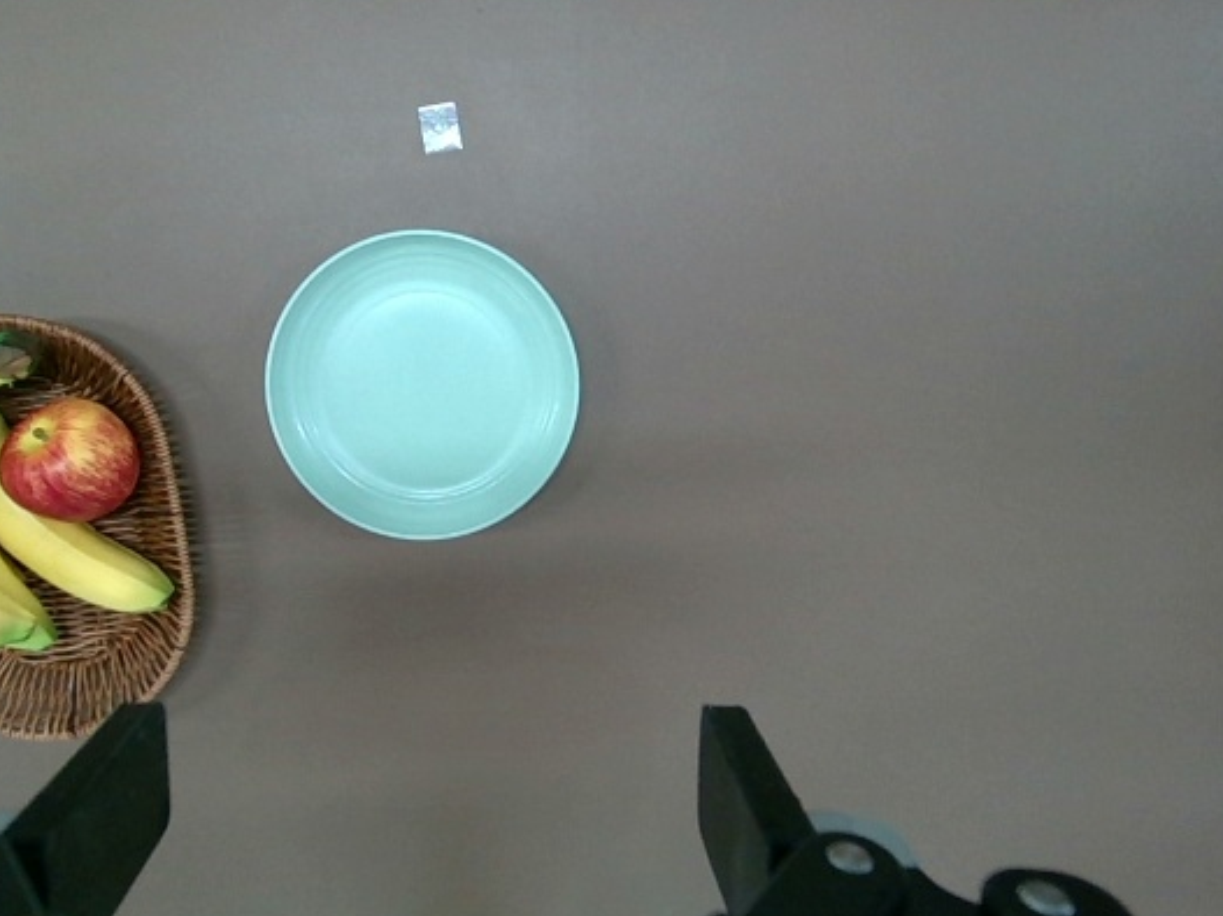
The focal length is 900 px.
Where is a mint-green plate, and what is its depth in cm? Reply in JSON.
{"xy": [422, 380], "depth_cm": 59.0}
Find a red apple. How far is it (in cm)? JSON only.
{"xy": [70, 461], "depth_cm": 52.9}
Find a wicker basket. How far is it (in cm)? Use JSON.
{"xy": [110, 659], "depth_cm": 60.7}
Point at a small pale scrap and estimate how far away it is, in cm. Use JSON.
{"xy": [442, 117], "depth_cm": 57.3}
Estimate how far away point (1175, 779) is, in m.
0.632
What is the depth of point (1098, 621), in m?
0.619
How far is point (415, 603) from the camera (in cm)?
61.4
